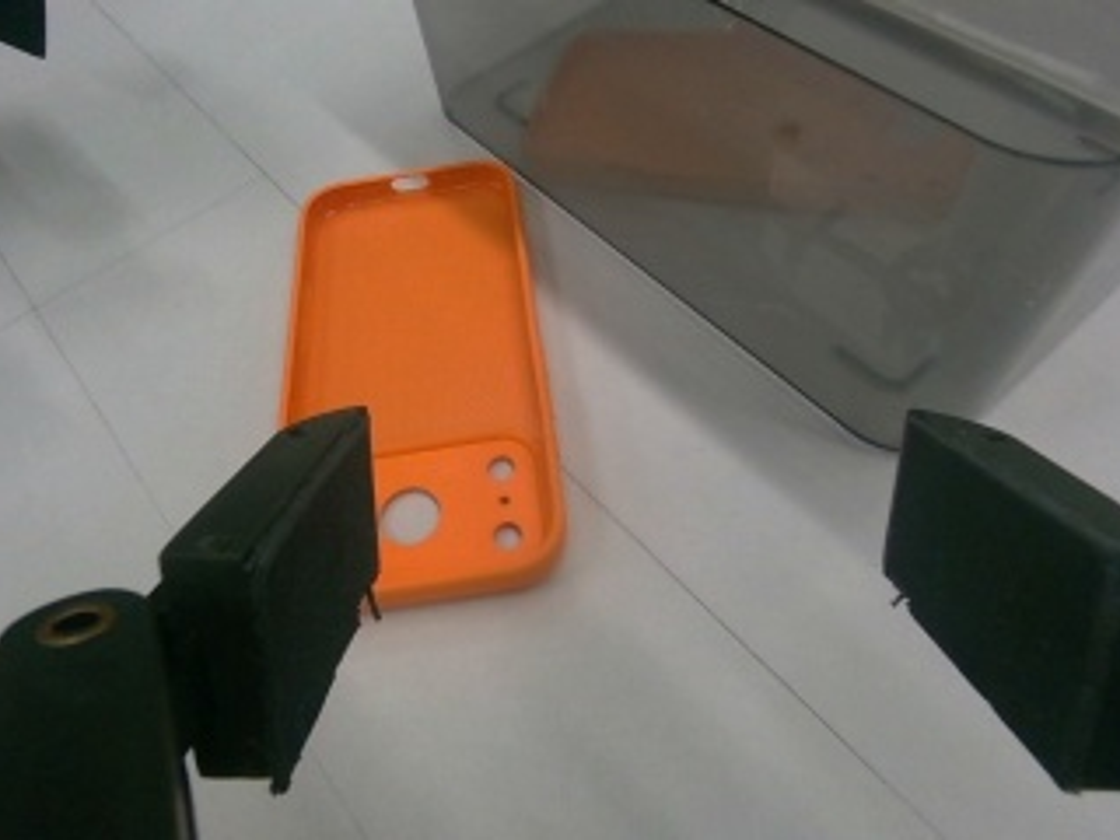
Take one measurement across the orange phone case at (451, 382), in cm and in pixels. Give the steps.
Real span ≈ 7.6 cm
Opposite edges: (286, 408), (542, 368)
Span in pixels = √((542 - 286)² + (408 - 368)²) = 259 px
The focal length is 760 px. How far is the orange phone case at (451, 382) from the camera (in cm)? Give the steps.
Distance from the camera = focal length · real span / span in pixels = 760 · 7.6 / 259 = 22.3 cm
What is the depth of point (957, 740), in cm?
16.7
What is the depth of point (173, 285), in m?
0.26
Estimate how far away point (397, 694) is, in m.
0.18
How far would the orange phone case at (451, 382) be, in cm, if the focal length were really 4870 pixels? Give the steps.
Distance from the camera = focal length · real span / span in pixels = 4870 · 7.6 / 259 = 142.9 cm
